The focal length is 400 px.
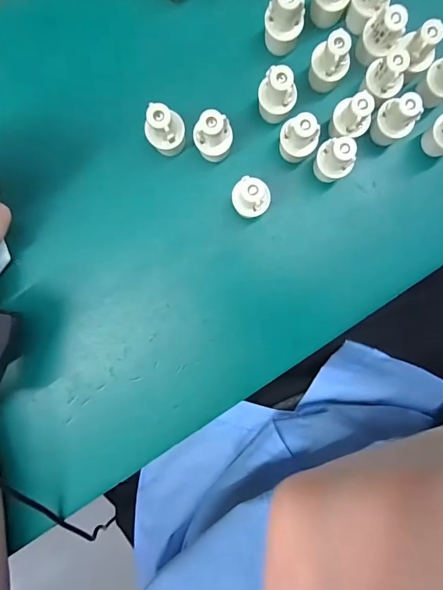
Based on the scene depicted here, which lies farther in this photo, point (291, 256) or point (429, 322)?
point (429, 322)

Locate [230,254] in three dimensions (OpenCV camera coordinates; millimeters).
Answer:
(7, -28, 278)

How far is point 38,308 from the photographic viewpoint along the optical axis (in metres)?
0.28

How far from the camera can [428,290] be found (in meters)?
0.45

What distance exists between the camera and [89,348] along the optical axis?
280mm

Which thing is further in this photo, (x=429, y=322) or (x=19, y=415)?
(x=429, y=322)

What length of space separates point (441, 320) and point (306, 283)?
10.02 inches

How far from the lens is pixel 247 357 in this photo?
0.28 m

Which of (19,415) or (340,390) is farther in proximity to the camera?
(340,390)

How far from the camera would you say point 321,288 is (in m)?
0.27

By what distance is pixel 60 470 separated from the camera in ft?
0.95

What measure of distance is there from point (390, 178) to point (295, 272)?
94 millimetres

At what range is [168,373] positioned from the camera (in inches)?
10.99

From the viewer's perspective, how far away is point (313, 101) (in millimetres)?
270

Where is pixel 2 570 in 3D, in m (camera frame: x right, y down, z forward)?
(-0.144, 0.183, 0.273)

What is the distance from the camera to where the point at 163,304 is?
0.911 feet

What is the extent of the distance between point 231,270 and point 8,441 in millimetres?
193

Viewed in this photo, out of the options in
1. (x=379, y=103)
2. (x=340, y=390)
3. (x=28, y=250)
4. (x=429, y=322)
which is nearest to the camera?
(x=379, y=103)

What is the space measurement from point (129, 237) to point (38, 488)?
18.8cm

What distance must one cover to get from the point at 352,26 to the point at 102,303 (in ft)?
0.82

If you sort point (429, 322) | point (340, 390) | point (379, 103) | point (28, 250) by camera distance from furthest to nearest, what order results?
1. point (429, 322)
2. point (340, 390)
3. point (28, 250)
4. point (379, 103)

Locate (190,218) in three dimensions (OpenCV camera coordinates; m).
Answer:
(-0.021, -0.052, 0.276)

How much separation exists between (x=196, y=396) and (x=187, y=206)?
132mm
